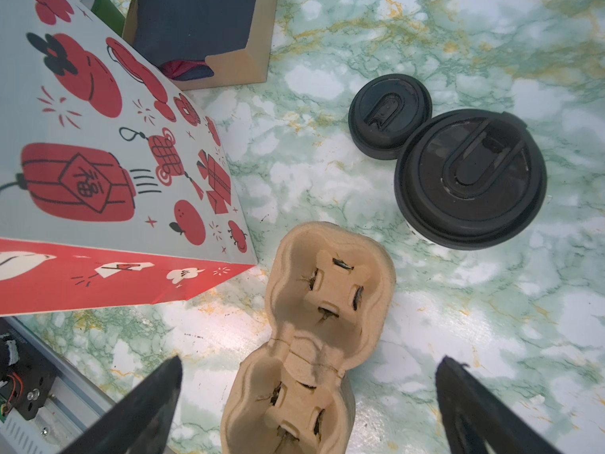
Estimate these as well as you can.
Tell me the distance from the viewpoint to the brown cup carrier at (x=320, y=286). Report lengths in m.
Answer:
About 0.265 metres from the camera.
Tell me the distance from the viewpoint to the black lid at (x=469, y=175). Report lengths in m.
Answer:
About 0.163 metres from the camera.
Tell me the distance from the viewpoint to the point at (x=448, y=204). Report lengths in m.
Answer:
About 0.165 metres from the camera.
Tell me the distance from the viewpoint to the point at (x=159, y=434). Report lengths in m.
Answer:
About 0.086 metres from the camera.
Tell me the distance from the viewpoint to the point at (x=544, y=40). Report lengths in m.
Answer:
About 0.282 metres from the camera.
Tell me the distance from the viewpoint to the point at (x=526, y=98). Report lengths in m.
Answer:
About 0.277 metres from the camera.
